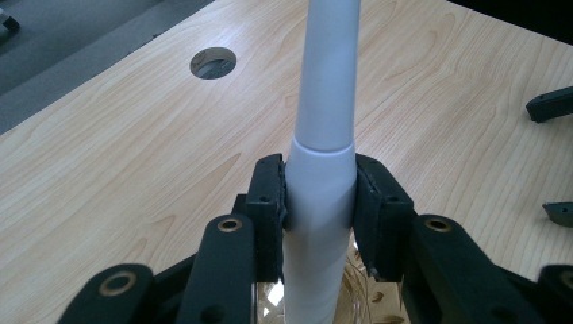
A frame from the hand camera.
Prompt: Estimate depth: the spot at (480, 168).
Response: Depth: 23.5cm.

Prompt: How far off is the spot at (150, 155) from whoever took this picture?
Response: Somewhere near 25.3cm.

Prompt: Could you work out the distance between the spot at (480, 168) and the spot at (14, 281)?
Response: Best guess: 35.7cm.

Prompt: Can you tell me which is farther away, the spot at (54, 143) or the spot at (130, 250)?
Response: The spot at (54, 143), it's more distant.

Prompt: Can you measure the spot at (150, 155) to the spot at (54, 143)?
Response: I'd say 9.4cm.

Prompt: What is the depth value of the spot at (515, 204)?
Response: About 21.8cm.

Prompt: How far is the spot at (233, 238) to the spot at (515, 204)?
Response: Around 23.9cm.

